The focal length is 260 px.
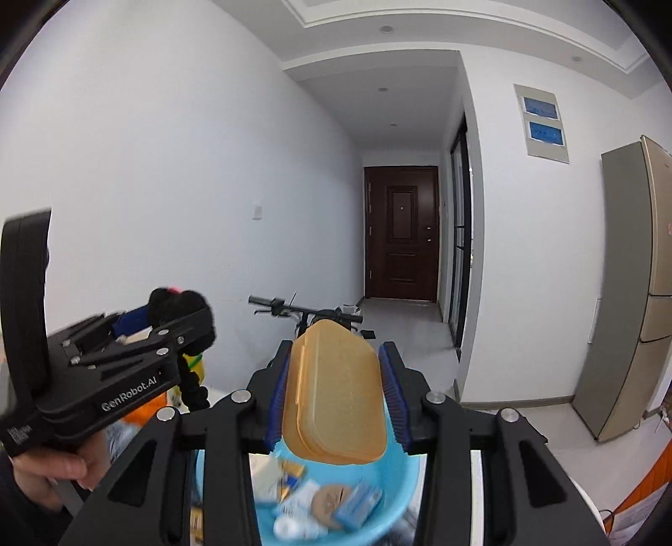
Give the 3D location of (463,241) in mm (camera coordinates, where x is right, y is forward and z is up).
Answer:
(1296, 2361, 408)

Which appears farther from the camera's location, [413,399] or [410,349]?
[410,349]

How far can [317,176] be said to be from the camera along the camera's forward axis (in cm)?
217.1

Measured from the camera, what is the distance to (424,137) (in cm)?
297.6

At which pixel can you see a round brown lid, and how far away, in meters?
(330, 502), 0.266 meters

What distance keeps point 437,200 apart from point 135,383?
165.02 inches

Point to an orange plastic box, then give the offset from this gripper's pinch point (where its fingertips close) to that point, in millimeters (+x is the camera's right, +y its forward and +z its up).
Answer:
(334, 395), offset (-1, -36, -7)

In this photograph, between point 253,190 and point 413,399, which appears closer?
point 413,399

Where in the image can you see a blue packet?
[357,504]

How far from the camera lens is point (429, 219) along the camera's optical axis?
149.39 inches

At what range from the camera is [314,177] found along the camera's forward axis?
2108 mm

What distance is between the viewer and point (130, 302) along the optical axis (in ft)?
2.223

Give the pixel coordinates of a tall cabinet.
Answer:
(626, 294)

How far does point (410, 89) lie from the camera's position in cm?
173.3

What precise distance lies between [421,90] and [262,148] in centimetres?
154.7

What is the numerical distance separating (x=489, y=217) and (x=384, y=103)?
170.8cm

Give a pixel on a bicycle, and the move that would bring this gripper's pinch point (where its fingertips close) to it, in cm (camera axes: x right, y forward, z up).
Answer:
(303,315), offset (-13.5, 95.0, -10.7)

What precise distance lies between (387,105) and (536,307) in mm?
2254

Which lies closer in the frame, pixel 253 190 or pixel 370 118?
pixel 253 190

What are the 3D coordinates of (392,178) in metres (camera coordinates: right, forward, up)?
(0.928, 3.845, 1.659)

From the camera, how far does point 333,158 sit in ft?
8.287

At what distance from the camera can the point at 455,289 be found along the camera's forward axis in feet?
9.045
